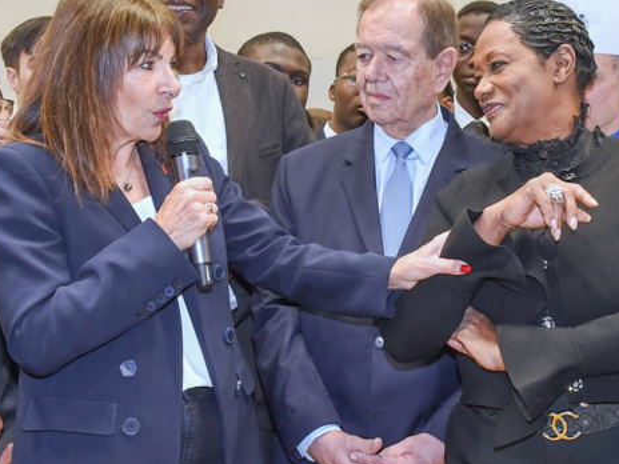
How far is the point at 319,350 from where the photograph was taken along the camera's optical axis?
103 inches

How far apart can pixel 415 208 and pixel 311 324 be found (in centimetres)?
41

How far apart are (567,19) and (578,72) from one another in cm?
13

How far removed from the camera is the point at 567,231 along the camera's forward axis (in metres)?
2.01

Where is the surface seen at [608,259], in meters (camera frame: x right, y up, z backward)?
(0.59, -0.05, -1.97)

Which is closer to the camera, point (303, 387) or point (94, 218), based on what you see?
point (94, 218)

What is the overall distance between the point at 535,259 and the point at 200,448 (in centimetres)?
78

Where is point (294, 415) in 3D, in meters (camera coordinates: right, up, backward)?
(-0.04, -0.45, -2.51)

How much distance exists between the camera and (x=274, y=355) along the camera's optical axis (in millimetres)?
2625

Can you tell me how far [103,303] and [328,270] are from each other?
569mm

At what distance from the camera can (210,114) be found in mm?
3219

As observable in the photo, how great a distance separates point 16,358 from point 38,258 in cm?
20

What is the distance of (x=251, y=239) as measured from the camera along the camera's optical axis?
7.76ft

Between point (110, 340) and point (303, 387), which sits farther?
point (303, 387)

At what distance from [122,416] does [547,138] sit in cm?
107

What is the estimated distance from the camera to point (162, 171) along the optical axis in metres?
2.23

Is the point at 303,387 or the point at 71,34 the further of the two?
the point at 303,387

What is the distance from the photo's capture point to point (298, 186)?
2779 millimetres

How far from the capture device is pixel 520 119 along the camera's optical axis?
7.24 feet

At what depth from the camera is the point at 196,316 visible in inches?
83.1

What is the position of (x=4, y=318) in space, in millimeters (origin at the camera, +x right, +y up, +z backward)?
(-585, -165, -2002)
